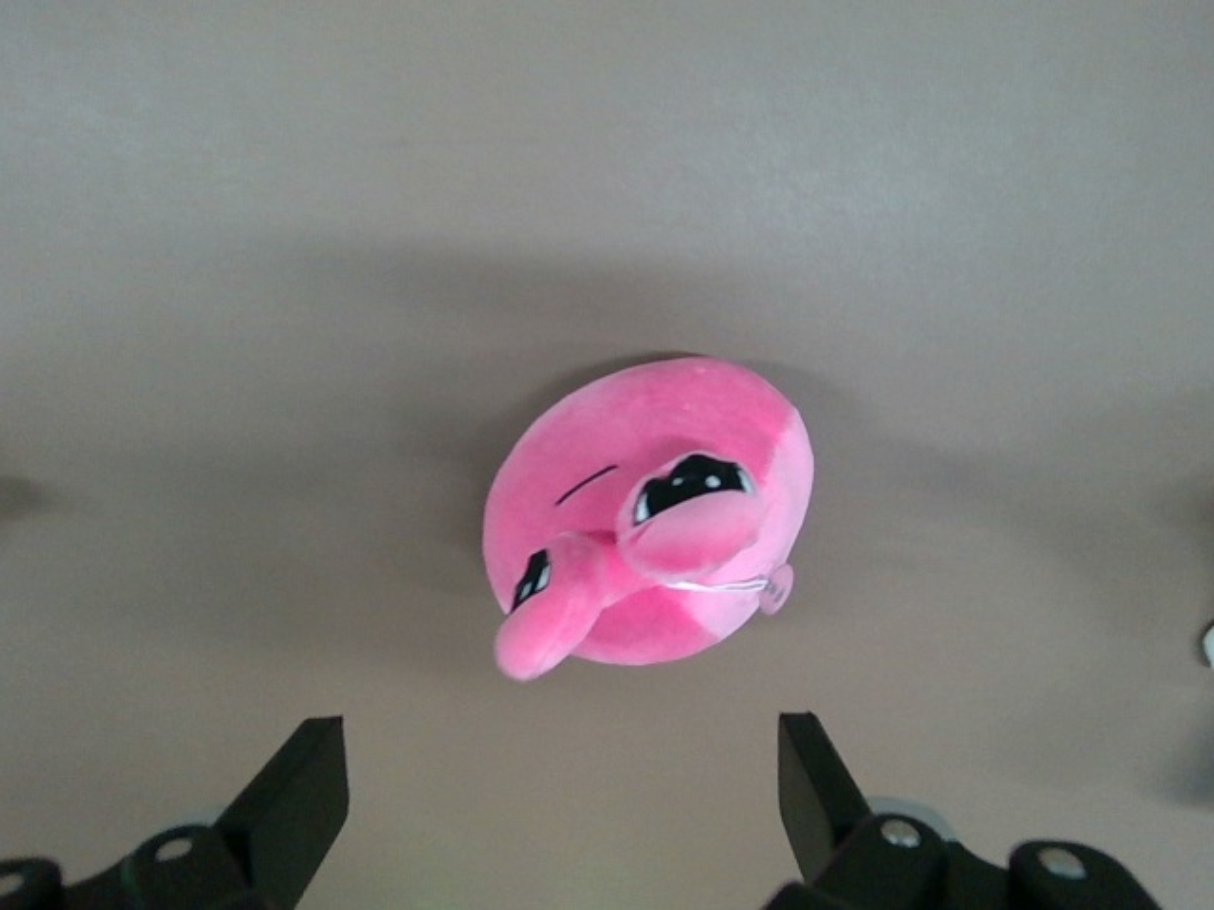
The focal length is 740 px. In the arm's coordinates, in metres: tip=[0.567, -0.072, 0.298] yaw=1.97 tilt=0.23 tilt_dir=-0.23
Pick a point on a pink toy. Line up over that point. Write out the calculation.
Pink toy: pixel (647, 507)
Spot straight below the gripper: (627, 506)
Error right in the picture ≈ 0.008 m
Error up in the picture ≈ 0.002 m
Picture right, in the arm's axes = (cos(yaw), sin(yaw)) = (cos(1.97), sin(1.97)) = (-0.389, 0.921)
Picture up, in the arm's axes = (-sin(yaw), cos(yaw)) = (-0.921, -0.389)
Move = error right × picture right + error up × picture up = 0.008 × (-0.389, 0.921) + 0.002 × (-0.921, -0.389) = (-0.005, 0.007) m
New position = tip + move = (0.567, -0.072) + (-0.005, 0.007) = (0.562, -0.065) m
Distance to move = √((-0.005)² + 0.007²) = 0.009 m
Lined up before the move (within 0.02 m)? 0.009 < 0.02, so yes
